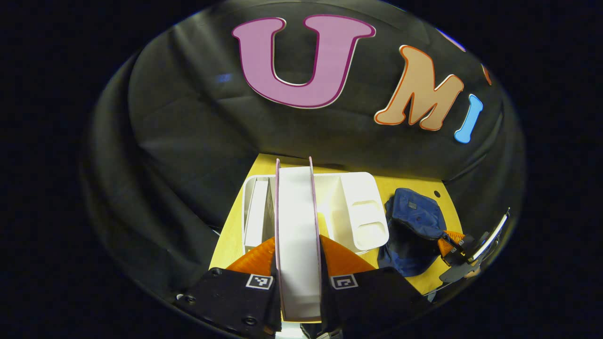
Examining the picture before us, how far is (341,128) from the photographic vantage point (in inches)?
16.41

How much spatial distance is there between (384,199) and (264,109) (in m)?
0.58

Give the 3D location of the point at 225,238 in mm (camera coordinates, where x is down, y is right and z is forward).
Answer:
(246, -241, 392)

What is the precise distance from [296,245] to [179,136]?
507 mm

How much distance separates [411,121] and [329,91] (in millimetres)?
267

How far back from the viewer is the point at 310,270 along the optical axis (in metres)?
0.09

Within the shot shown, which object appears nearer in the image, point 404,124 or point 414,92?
point 414,92

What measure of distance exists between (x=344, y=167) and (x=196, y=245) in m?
0.77

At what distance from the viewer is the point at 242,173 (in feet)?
1.93

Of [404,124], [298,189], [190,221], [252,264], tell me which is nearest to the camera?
[252,264]

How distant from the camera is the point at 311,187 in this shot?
0.14m

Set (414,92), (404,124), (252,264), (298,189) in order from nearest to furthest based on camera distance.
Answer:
(252,264) < (298,189) < (414,92) < (404,124)

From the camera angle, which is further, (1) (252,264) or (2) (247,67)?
(2) (247,67)

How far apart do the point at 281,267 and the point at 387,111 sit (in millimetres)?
430

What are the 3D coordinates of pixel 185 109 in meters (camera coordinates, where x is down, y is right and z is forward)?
(-0.213, -0.355, 0.323)

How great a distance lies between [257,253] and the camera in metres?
0.10

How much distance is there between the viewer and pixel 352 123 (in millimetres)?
392

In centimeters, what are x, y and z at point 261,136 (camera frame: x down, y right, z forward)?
(-13.6, -13.6, 49.2)

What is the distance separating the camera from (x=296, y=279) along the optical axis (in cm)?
8.1

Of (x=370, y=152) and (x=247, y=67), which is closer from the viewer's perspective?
(x=247, y=67)

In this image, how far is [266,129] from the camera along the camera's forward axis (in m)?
0.46

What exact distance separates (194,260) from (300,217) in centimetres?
70.2

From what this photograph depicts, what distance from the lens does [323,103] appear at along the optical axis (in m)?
0.33
